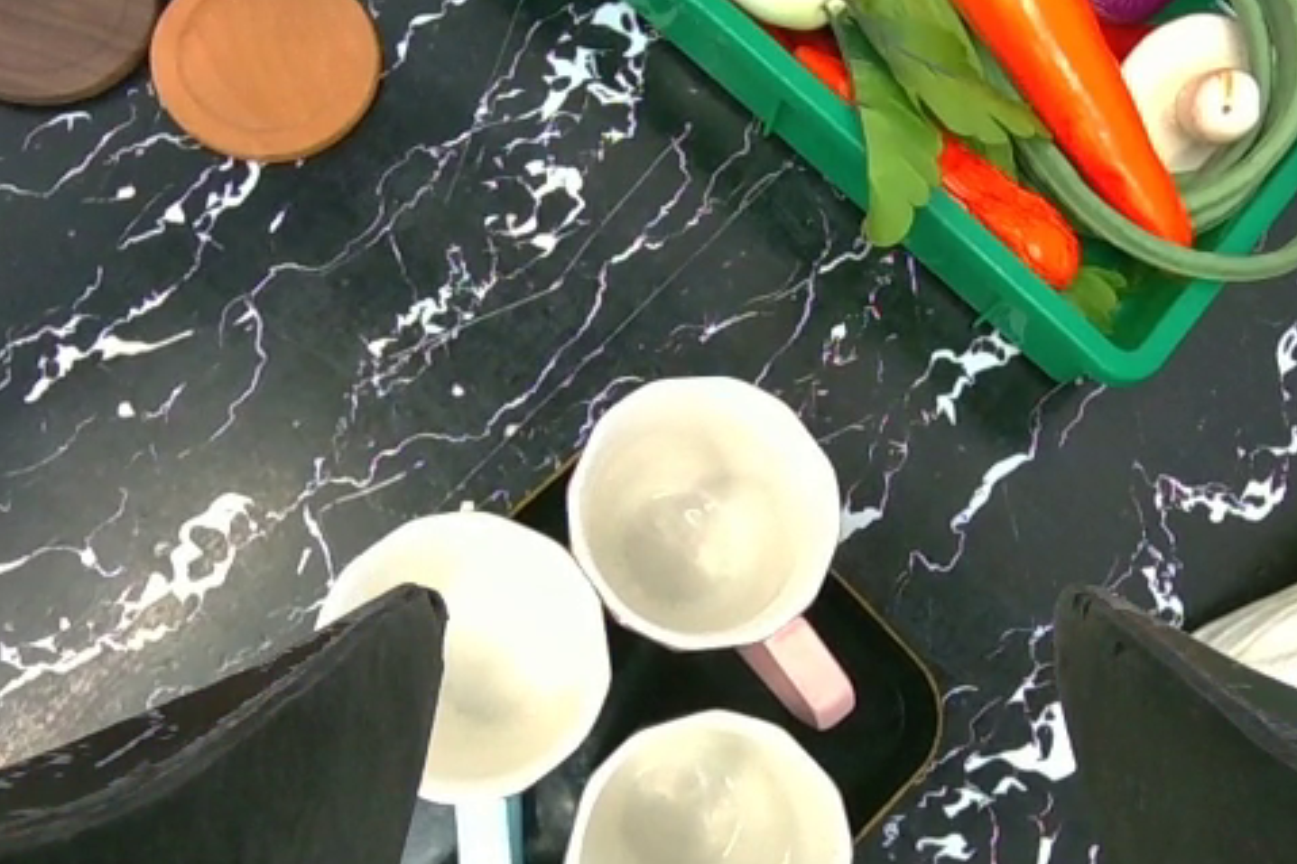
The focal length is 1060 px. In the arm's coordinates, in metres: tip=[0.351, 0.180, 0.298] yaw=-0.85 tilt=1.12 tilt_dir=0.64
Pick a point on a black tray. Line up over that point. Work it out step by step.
Black tray: at (875, 751)
Spot straight below the gripper: (646, 700)
Gap right in the picture ≈ 0.092 m
Gap up in the picture ≈ -0.021 m
Picture right, in the arm's axes = (cos(yaw), sin(yaw)) = (cos(-0.85), sin(-0.85)) = (0.660, -0.751)
Picture up, in the arm's axes = (-sin(yaw), cos(yaw)) = (0.751, 0.660)
Move = gap right × picture right + gap up × picture up = 0.092 × (0.660, -0.751) + (-0.021) × (0.751, 0.660) = (0.045, -0.083) m
Target = tip + move = (0.351, 0.180) + (0.045, -0.083) = (0.396, 0.097) m
Length of the move = √(0.045² + (-0.083)²) = 0.094 m
Lined up already (within 0.02 m)? 0.094 ≥ 0.02, so no
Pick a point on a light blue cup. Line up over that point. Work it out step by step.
Light blue cup: at (526, 629)
Spot straight below the gripper: (646, 700)
Gap right in the picture ≈ -0.041 m
Gap up in the picture ≈ 0.016 m
Picture right, in the arm's axes = (cos(yaw), sin(yaw)) = (cos(-0.85), sin(-0.85)) = (0.660, -0.751)
Picture up, in the arm's axes = (-sin(yaw), cos(yaw)) = (0.751, 0.660)
Move = gap right × picture right + gap up × picture up = -0.041 × (0.660, -0.751) + 0.016 × (0.751, 0.660) = (-0.015, 0.041) m
Target = tip + move = (0.351, 0.180) + (-0.015, 0.041) = (0.336, 0.221) m
Length of the move = √((-0.015)² + 0.041²) = 0.044 m
Lined up already (within 0.02 m)? 0.044 ≥ 0.02, so no
